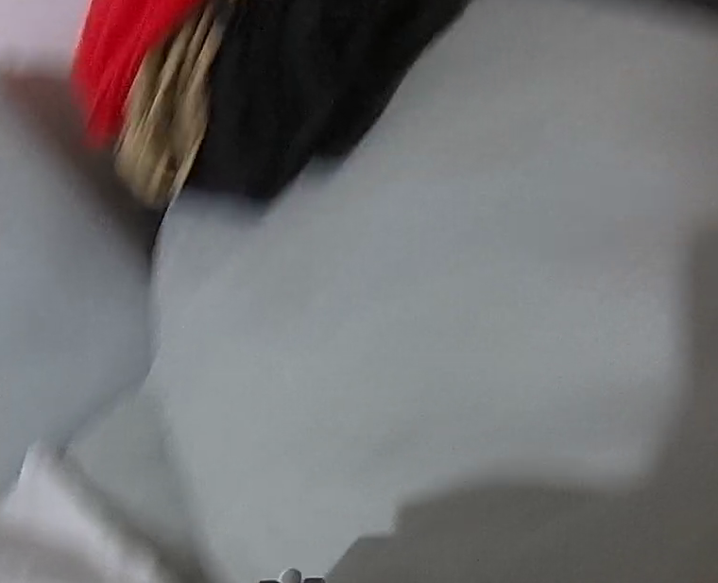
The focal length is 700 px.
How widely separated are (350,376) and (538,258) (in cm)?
6.7

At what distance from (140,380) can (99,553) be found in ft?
0.41

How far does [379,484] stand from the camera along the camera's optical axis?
177 millimetres

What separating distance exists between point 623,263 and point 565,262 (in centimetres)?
1.6

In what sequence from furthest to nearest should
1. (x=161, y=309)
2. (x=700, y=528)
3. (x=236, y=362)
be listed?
(x=161, y=309)
(x=236, y=362)
(x=700, y=528)

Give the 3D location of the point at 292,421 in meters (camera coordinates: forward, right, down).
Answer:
(0.225, -0.021, 0.042)

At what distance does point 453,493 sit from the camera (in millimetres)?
156

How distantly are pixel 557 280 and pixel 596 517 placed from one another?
0.06 meters

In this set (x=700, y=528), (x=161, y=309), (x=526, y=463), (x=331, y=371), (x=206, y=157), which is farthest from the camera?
(x=161, y=309)

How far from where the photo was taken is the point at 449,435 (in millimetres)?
166

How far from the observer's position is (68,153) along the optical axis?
16.53 inches

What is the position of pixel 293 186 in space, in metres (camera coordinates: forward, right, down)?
(0.305, -0.028, -0.046)

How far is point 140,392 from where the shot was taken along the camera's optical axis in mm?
401

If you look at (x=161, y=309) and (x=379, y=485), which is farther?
(x=161, y=309)

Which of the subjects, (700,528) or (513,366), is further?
(513,366)

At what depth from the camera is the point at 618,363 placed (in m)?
0.14

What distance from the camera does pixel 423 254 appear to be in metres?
0.21

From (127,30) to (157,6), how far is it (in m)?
0.03

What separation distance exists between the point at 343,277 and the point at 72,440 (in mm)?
256

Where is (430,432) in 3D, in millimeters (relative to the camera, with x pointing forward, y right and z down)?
(171, 18, 34)

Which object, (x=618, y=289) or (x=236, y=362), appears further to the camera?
(x=236, y=362)

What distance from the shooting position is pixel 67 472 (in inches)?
14.73

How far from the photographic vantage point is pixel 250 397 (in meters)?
0.25
